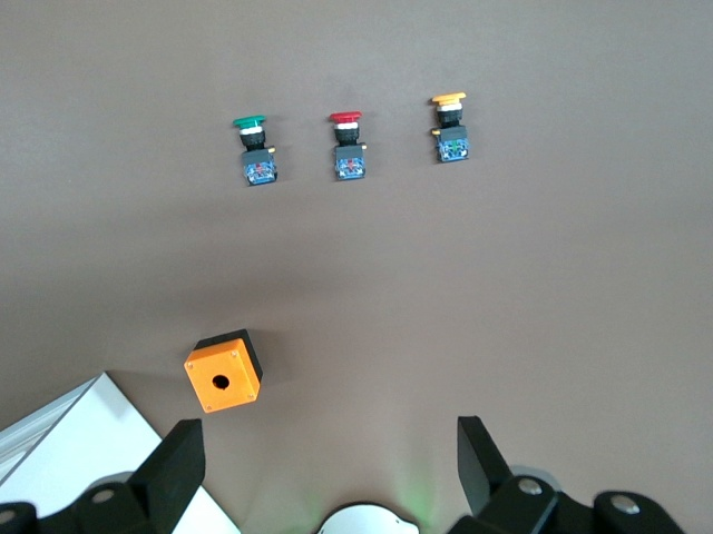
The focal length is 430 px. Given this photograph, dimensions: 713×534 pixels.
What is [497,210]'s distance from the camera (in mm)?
567

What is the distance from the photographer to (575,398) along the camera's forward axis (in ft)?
2.179

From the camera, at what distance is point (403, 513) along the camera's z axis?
0.714m

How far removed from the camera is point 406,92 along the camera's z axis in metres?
0.517

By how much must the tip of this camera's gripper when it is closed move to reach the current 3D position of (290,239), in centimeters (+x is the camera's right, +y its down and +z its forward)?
(-7.9, -9.8, 40.0)

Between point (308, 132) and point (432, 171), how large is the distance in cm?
16.3

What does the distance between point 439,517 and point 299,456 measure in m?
0.268

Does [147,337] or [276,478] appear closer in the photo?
[147,337]

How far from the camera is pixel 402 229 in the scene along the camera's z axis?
56.8cm

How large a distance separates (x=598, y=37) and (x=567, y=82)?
0.059m

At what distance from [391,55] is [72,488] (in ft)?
1.988

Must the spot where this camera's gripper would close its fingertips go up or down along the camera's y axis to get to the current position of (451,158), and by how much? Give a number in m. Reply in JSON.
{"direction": "up", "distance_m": 0.193}

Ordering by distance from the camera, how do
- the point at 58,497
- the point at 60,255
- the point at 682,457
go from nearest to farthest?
the point at 58,497 < the point at 60,255 < the point at 682,457

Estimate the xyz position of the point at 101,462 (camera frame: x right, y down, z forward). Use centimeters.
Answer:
(-31.4, 23.6, 52.0)

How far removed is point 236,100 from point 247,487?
57.5cm

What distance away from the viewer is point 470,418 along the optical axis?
5.71 inches

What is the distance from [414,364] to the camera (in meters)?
0.630

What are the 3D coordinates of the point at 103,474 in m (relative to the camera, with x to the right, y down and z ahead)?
(-0.308, 0.248, 0.514)

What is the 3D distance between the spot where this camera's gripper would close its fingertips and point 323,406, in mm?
502

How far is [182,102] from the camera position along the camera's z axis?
1.661ft

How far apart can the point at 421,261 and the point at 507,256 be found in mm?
118

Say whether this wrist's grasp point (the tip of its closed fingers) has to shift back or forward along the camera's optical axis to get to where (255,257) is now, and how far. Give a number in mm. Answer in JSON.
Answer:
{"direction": "forward", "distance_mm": 405}

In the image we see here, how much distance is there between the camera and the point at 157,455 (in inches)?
4.84

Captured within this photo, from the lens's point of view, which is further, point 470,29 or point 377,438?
point 377,438

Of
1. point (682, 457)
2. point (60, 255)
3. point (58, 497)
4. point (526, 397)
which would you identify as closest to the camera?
point (58, 497)

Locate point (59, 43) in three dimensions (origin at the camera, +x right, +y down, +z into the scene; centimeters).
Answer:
(-33.7, -25.3, 48.0)

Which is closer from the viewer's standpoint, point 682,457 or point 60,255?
point 60,255
